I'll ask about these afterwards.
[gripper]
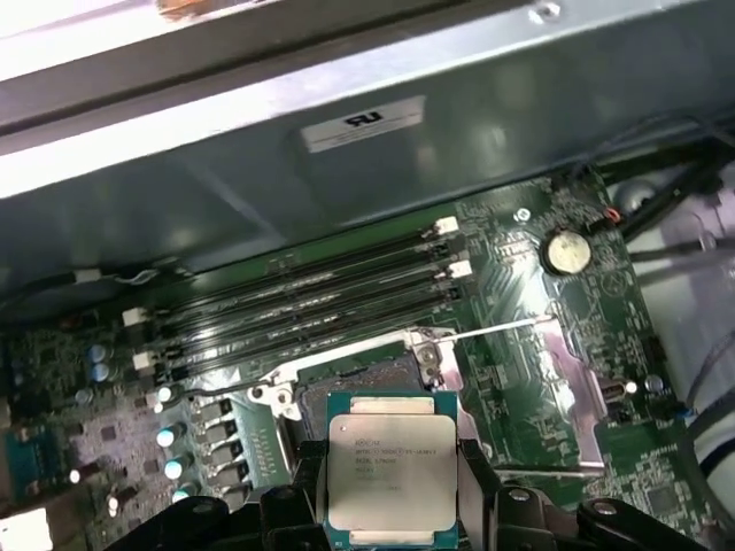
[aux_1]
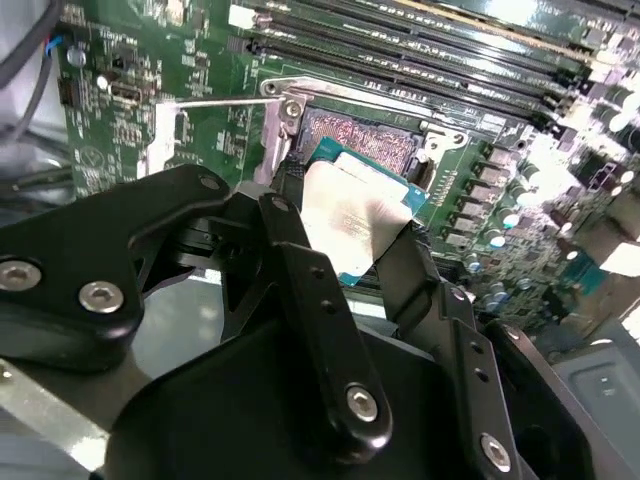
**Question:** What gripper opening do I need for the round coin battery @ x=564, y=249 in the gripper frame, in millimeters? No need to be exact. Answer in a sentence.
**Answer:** Width-wise, the round coin battery @ x=564, y=249 in the gripper frame comes in at 24 mm.

